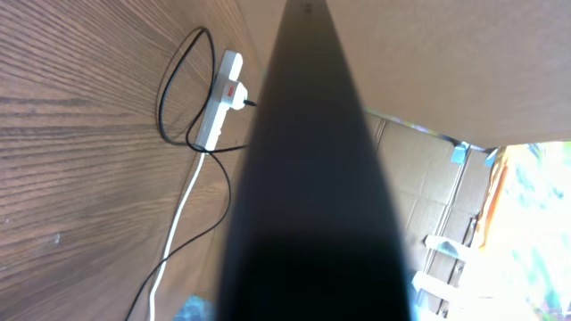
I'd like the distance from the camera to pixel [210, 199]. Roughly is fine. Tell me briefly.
Somewhere near 80 cm.
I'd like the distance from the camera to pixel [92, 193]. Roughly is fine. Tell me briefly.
Somewhere near 31 cm.
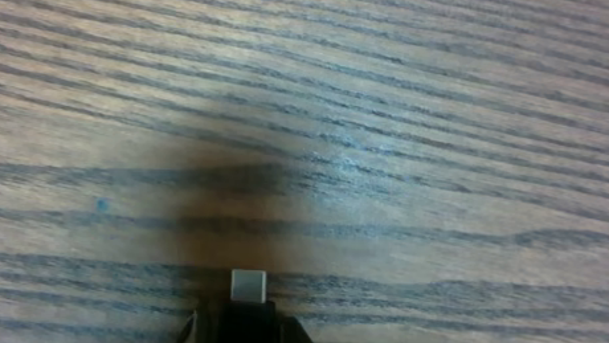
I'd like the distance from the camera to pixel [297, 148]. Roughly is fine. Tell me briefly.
Somewhere near 10 cm.
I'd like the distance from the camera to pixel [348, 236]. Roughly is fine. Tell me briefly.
Somewhere near 10 cm.
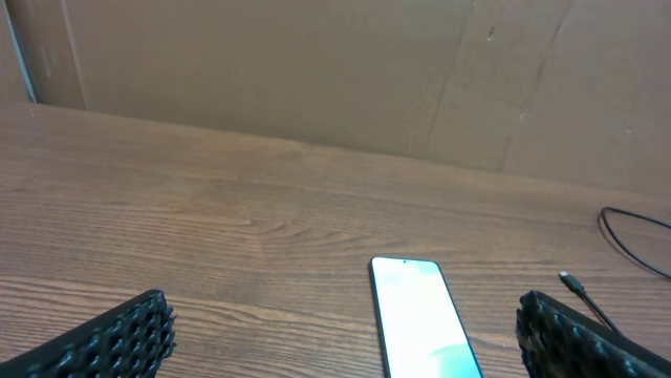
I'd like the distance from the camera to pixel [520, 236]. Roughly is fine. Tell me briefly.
Somewhere near 46 cm.
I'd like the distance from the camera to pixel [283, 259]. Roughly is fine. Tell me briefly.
Somewhere near 35 cm.
